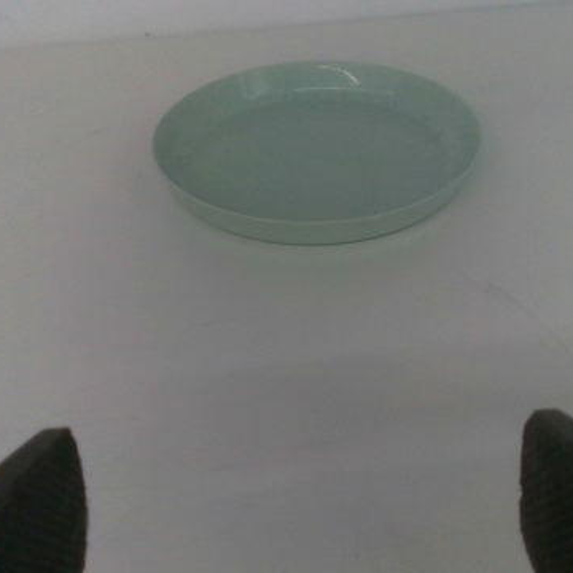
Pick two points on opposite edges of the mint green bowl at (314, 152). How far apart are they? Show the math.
Physical size ≈ 18.3 cm
Edges: (155, 153), (476, 153)
Size in pixels = 476 - 155 = 321 px
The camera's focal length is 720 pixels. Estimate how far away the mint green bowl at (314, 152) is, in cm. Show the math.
Depth = focal length × physical size / size in pixels = 720 × 18.3 / 321 = 41.0 cm
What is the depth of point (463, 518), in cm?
24.2
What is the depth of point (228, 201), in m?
0.395
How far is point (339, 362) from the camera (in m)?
0.300
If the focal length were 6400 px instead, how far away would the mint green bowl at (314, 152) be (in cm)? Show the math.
Depth = focal length × physical size / size in pixels = 6400 × 18.3 / 321 = 364.9 cm
